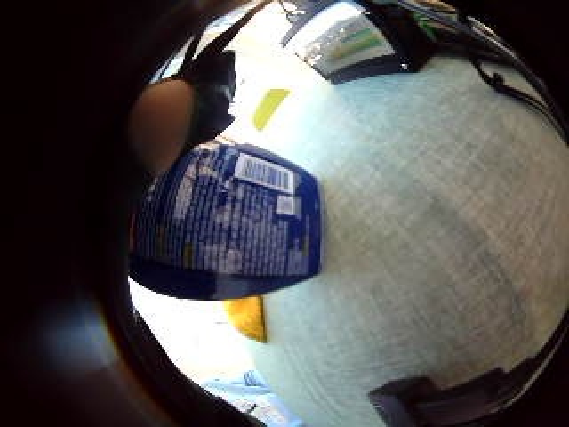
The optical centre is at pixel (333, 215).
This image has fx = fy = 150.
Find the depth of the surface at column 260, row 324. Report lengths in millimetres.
Around 153 millimetres.
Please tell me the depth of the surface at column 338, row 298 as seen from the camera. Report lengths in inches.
About 3.1 inches.
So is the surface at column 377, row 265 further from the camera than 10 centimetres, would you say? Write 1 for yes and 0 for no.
0
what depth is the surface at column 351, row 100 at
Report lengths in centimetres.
9.9 centimetres or so.
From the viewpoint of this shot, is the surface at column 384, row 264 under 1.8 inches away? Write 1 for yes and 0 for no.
0
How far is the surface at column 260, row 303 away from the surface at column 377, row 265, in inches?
That's roughly 7.5 inches.
